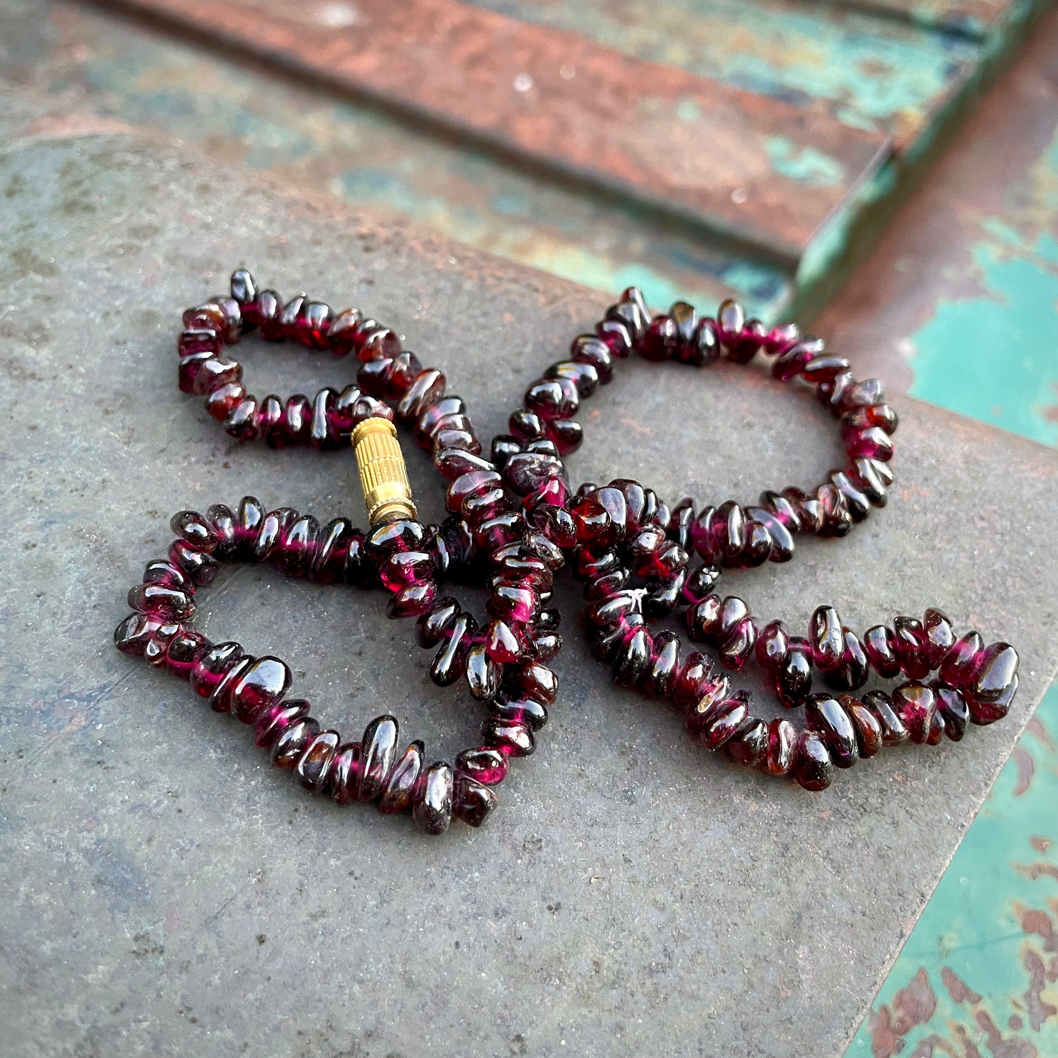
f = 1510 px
Q: Estimate how far from the lens the gold tone barrel clasp is. I need it in millimetres. Leave out the unit.
A: 175
Q: The glossy polished bead at pixel (377, 756): less than 300 millimeters from camera?
A: yes
Q: Tell me the distance between the camera and the spot at pixel (793, 700). I need it in millimetres. Leave out the unit.
A: 174
Q: I want to know how far the garnet bead necklace is from the camera. I need it in millimetres. Leave out the unit.
A: 169
Q: Which lies at the greater depth: the spot at pixel (979, 855) or the spot at pixel (803, 160)?
A: spot at pixel (803, 160)
